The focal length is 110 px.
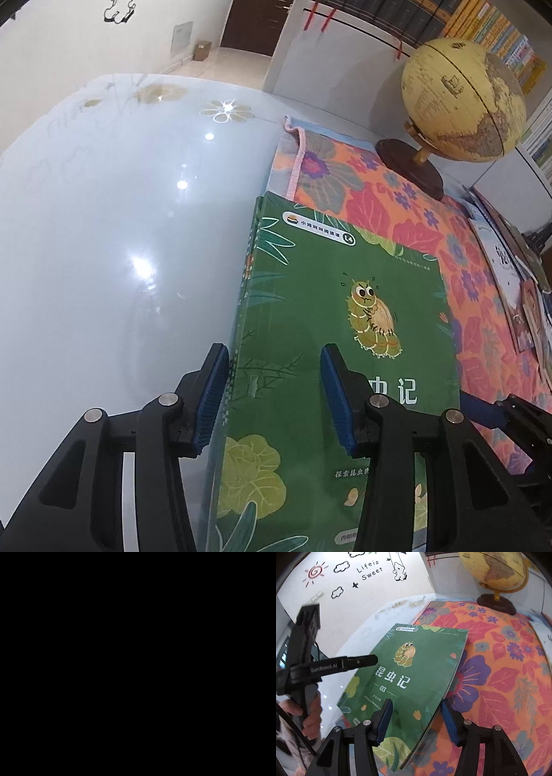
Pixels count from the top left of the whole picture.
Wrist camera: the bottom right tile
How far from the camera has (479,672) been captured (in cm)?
13.0

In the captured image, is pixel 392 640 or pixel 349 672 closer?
pixel 392 640

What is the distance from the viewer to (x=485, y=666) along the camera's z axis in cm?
13.1

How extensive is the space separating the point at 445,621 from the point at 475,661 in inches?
4.76

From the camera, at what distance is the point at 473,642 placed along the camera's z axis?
0.534 ft

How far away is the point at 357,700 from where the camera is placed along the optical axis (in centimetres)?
15.0

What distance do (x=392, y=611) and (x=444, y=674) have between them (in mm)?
404

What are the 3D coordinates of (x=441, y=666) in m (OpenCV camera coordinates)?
(0.036, 0.002, 0.138)

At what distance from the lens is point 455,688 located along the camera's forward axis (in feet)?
0.430

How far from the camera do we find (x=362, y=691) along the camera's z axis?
0.157 meters

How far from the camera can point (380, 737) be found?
0.215ft

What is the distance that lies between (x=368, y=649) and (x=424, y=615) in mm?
184

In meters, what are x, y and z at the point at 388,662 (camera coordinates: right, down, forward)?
(-0.042, -0.003, 0.174)

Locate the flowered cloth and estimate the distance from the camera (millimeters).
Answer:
(501, 681), 108 millimeters

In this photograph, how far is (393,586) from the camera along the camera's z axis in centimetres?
142.5

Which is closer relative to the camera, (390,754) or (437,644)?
(390,754)

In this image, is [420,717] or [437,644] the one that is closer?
[420,717]

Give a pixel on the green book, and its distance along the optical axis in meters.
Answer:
(414,676), 0.143 meters

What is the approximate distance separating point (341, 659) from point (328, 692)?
0.786 feet
